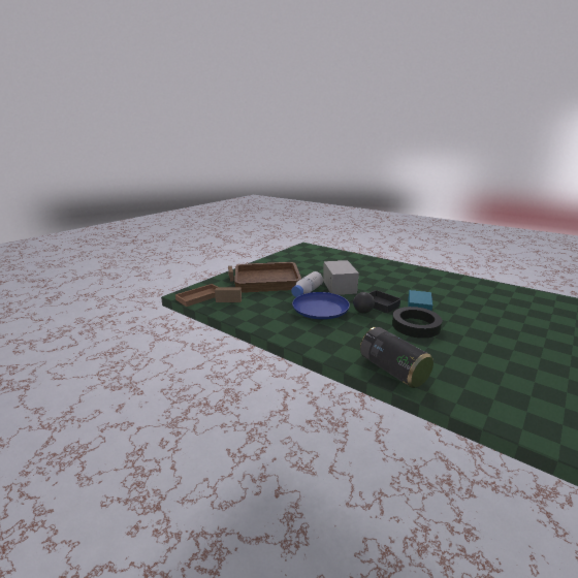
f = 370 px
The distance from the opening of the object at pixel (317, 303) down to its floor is 1.6cm.
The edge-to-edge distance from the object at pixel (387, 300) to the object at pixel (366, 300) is 1.1cm.
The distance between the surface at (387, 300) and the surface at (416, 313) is 10.7cm.
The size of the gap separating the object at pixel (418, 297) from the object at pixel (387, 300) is 2.0cm.
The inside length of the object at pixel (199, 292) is 10.7cm.
